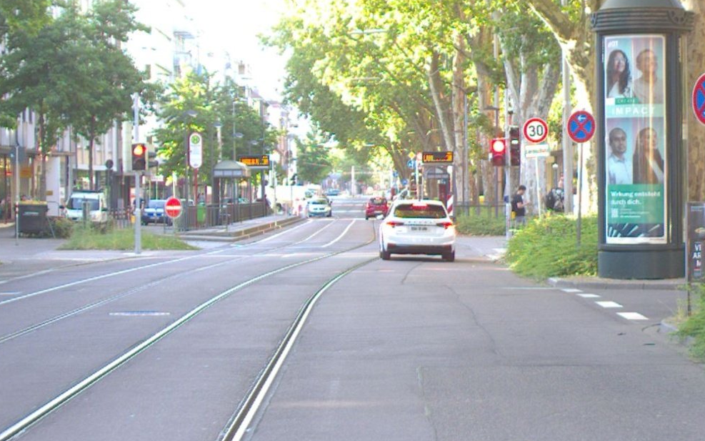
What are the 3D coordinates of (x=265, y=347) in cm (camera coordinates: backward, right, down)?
(-2386, -85, 123)

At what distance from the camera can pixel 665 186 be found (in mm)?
39666

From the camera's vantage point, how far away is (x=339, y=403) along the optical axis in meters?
17.6

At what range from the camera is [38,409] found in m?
17.2

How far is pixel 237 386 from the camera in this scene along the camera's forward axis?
62.8ft

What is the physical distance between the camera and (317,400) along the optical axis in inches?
699

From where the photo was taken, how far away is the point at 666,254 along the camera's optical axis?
3971 cm

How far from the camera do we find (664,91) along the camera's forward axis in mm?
39712

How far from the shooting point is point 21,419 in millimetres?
16507

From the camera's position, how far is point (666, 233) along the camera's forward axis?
130 ft
